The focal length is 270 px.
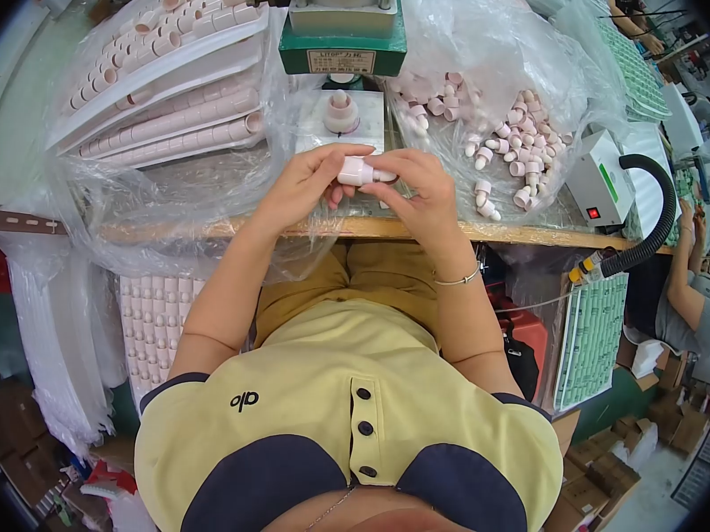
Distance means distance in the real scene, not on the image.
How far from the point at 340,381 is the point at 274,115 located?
32.5 cm

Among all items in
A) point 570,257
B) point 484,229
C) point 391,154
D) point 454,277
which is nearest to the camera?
point 391,154

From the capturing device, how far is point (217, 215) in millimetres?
351

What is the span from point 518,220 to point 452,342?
0.237m

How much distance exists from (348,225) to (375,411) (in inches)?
9.74

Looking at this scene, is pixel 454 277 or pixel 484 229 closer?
pixel 454 277

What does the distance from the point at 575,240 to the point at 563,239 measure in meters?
0.038

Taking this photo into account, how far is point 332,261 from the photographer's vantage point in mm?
491

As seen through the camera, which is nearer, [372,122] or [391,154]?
[391,154]

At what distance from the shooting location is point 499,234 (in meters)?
0.389

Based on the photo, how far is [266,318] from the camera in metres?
0.476

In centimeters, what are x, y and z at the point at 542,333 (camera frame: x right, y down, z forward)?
(53.4, 19.6, 62.7)

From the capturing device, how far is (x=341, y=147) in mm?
273

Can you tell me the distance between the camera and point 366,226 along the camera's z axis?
0.377 metres

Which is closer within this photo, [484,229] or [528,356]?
[484,229]

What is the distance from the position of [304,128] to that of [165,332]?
19.28 inches

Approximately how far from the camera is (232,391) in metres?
0.205

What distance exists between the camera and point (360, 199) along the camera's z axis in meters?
0.401

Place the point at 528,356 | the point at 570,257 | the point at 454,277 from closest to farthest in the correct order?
the point at 454,277
the point at 528,356
the point at 570,257

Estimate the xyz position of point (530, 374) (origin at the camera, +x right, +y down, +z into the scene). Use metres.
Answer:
(0.464, 0.289, 0.573)

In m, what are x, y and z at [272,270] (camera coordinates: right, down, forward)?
(-0.136, 0.007, 0.437)

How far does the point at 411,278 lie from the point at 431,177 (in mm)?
249

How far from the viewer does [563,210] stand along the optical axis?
16.49 inches
